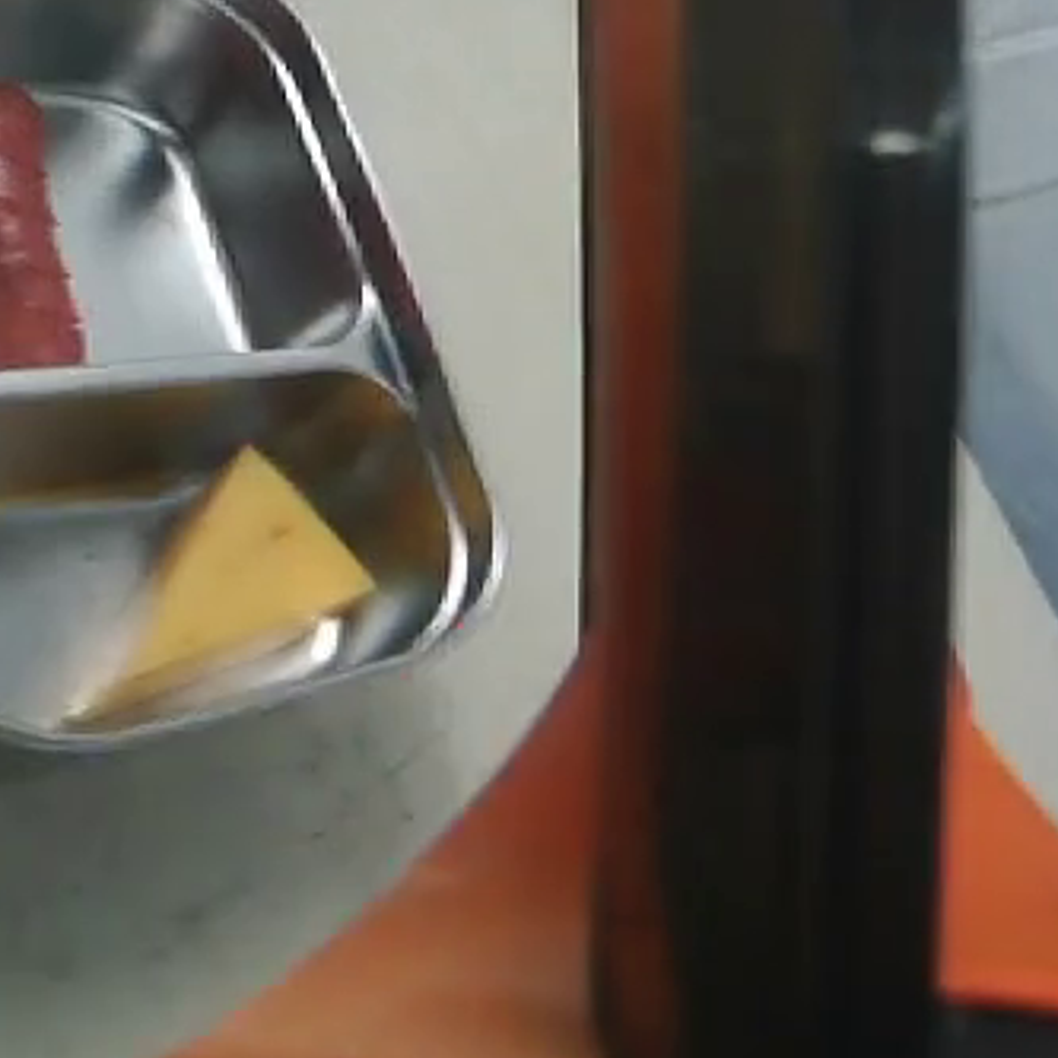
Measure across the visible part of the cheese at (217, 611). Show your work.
Real size ≈ 6.7 cm
Edges: (116, 713), (316, 513)
Apparent size = √((316 − 116)² + (713 − 513)²) = 283 px
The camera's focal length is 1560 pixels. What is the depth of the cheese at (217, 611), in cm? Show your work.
Depth = focal length × real size ÷ apparent size = 1560 × 6.7 ÷ 283 = 36.9 cm
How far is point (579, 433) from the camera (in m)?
0.544
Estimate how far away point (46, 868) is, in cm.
35.3
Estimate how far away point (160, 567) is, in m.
0.395
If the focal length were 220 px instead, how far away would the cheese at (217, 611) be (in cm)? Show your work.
Depth = focal length × real size ÷ apparent size = 220 × 6.7 ÷ 283 = 5.2 cm
